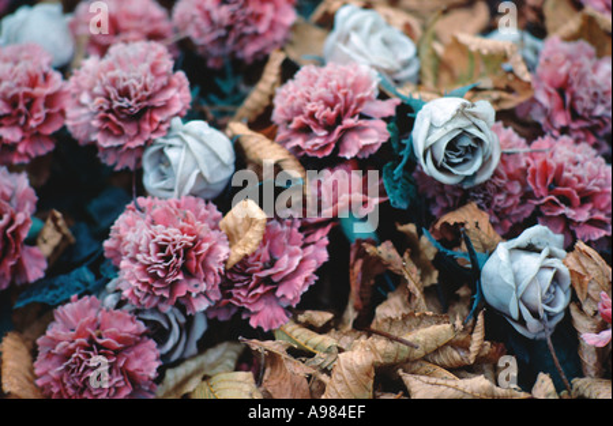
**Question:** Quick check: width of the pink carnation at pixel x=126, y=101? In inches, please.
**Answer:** Maybe 3 in.

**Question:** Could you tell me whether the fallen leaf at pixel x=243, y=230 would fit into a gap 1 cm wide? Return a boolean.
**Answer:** False

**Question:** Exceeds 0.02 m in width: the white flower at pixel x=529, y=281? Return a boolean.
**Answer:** True

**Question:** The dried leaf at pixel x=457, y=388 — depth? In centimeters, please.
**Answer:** Around 45 cm.

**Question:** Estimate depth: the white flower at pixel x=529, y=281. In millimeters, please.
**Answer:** It's 467 mm away.

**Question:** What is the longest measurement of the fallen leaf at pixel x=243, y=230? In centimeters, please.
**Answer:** Probably 4 cm.

